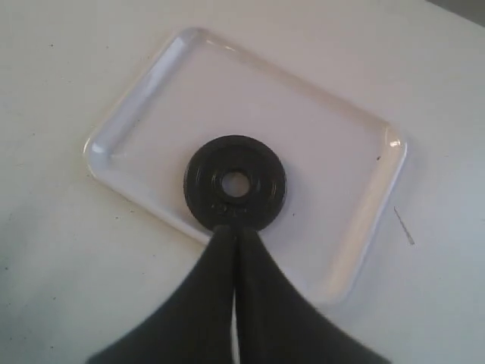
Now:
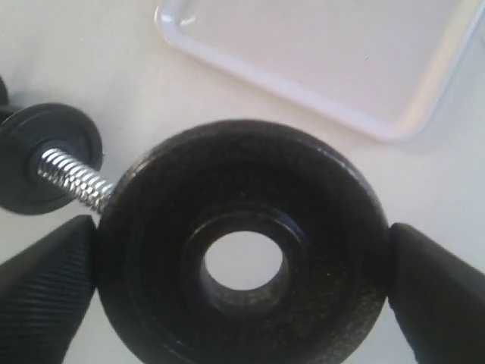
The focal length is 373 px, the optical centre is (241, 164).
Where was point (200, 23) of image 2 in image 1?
[132, 159]
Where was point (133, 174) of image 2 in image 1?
moved
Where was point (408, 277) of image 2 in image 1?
on the gripper
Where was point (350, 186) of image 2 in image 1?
moved
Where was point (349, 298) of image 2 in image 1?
out of view
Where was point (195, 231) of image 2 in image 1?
moved
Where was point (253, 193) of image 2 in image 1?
moved
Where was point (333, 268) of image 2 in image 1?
moved
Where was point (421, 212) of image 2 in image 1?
out of view
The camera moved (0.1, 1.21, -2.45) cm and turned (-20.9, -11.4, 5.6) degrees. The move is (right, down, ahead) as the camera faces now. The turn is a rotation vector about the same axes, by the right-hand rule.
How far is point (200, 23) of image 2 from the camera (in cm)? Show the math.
In image 1: (132, 159)
Lens distortion: small
Without the rotation = (132, 159) rotated by (20.9, 11.4, -5.6) degrees = (198, 26)
Parallax in y = 26 - 23 = 3 px, too small to triangulate
Estimated depth: about 38.5 cm
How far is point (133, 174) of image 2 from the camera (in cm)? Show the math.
In image 1: it moved, so can't triangulate
Estimated depth: about 9.7 cm
